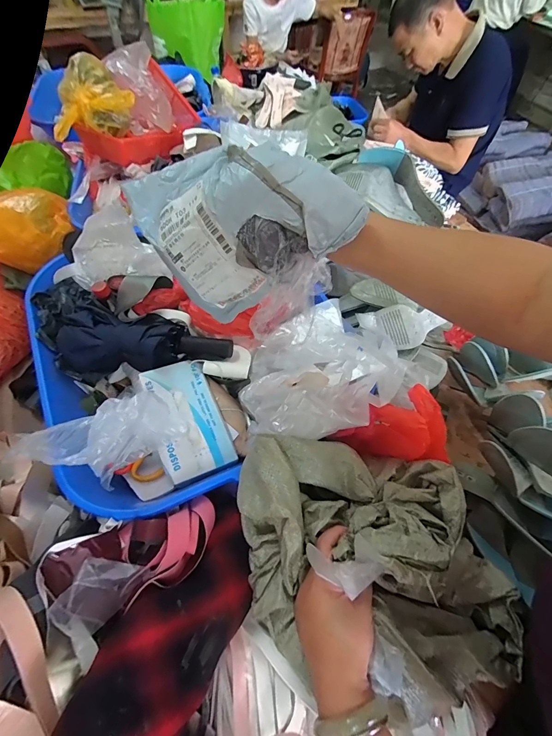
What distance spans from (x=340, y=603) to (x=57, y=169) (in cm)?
134.7

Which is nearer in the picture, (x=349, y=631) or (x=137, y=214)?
(x=349, y=631)

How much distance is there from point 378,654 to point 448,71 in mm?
1711

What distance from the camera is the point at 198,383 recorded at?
22.93 inches

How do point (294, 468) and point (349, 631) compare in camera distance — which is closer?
point (349, 631)

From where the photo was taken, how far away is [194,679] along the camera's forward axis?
340 mm

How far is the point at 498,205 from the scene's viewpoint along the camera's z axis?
6.641 feet

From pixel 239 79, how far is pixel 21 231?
132.9 cm

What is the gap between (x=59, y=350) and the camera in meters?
0.61

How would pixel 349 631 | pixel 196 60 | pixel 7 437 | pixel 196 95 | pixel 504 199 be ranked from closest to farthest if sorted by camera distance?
pixel 349 631 < pixel 7 437 < pixel 196 95 < pixel 196 60 < pixel 504 199

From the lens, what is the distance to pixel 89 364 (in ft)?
1.93

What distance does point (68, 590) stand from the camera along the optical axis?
36.5 centimetres

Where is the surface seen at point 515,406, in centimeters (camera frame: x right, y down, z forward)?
(39.6, 6.4, 55.2)

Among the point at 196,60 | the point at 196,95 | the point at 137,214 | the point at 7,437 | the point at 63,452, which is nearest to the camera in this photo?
the point at 137,214

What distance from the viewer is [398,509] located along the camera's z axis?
1.256ft

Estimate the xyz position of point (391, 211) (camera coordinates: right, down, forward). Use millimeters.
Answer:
(255, -346, 737)

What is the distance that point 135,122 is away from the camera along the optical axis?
38.95 inches

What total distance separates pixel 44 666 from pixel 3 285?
0.78 metres

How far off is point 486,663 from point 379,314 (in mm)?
477

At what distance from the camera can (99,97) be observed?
0.84 meters

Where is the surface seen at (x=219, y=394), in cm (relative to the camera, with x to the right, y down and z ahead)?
(-10.2, 4.8, 60.9)

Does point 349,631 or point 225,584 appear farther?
point 225,584

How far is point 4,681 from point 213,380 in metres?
0.43
